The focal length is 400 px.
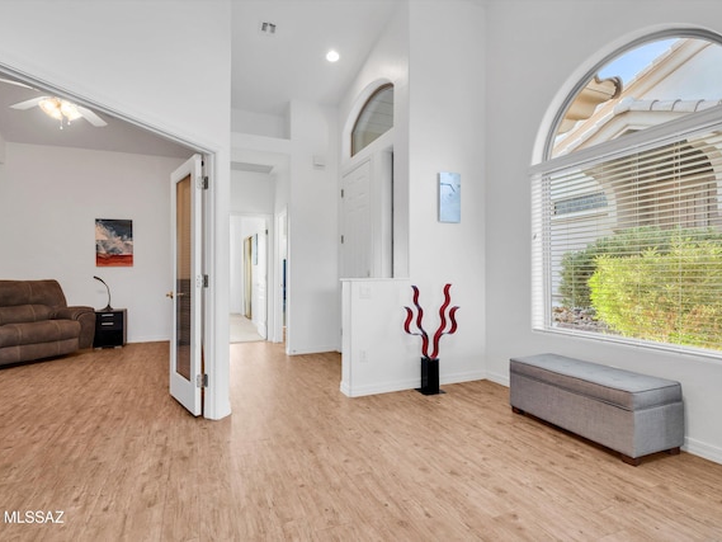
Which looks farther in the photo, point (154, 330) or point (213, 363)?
point (154, 330)

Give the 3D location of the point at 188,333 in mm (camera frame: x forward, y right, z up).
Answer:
(3381, -1461, -526)

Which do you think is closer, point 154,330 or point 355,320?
point 355,320

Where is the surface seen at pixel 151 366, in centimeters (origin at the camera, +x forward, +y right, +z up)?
(487, -255, -116)

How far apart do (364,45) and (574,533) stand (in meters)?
4.97

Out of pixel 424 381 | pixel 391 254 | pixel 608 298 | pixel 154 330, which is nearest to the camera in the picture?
pixel 608 298

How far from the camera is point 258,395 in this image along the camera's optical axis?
3716 mm

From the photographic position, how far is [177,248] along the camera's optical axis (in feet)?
12.0

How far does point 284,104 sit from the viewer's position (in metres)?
5.83

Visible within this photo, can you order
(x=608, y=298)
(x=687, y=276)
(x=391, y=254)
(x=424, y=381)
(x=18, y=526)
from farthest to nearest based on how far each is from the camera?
(x=391, y=254), (x=424, y=381), (x=608, y=298), (x=687, y=276), (x=18, y=526)

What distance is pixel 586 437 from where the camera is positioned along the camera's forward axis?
2.60m

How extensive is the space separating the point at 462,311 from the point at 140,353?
4.43 meters

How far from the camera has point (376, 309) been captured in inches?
149

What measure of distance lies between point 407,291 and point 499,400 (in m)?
1.28

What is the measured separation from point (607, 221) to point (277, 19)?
151 inches

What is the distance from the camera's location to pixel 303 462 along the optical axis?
7.87 ft

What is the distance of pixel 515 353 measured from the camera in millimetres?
3926

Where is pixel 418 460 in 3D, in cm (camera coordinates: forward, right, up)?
(244, 35, -115)

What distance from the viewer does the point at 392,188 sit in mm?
4705

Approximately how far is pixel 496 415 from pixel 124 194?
247 inches

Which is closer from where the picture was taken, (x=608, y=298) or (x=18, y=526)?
(x=18, y=526)

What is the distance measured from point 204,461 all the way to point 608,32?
4121 mm

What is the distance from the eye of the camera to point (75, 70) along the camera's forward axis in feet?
7.13
